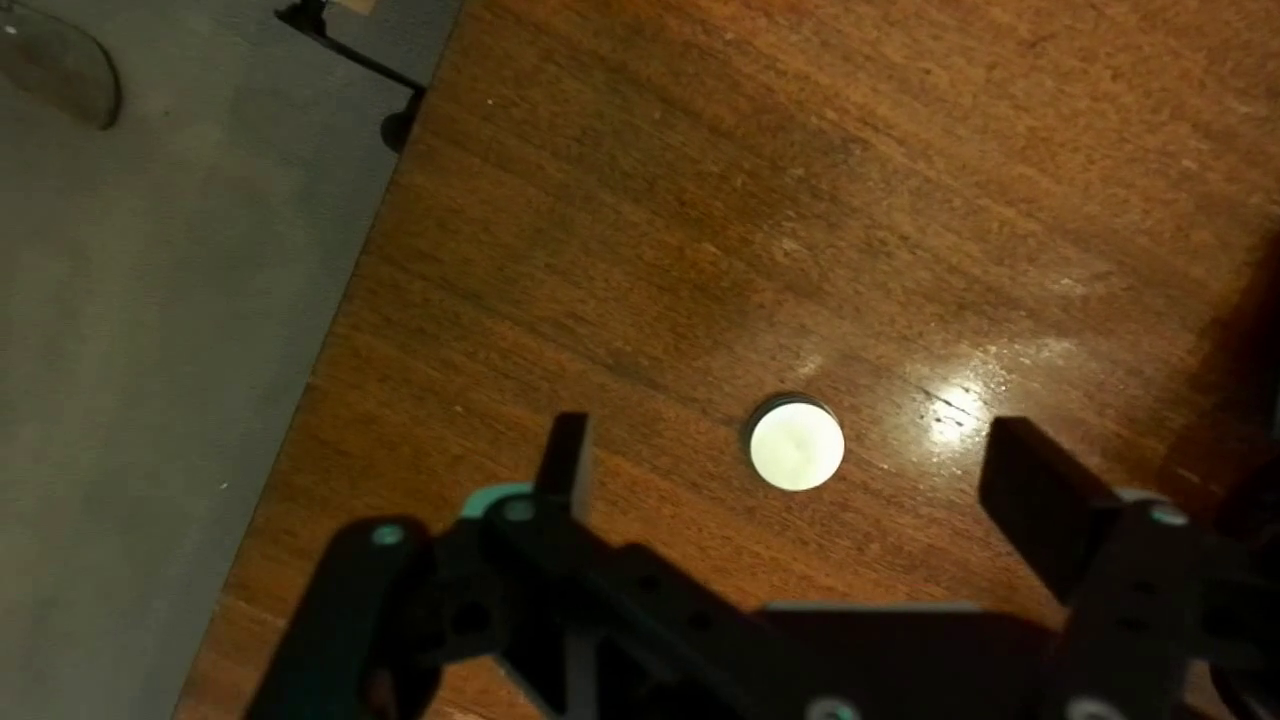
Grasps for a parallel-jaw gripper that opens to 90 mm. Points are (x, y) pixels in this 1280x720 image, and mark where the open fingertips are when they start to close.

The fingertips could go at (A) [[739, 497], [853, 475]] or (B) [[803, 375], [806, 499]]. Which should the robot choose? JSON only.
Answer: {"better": "B", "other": "slips"}

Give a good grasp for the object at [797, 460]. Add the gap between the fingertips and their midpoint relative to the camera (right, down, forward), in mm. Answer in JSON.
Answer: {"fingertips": [[727, 465], [857, 411]], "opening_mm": 64, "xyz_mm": [67, 34, 335]}

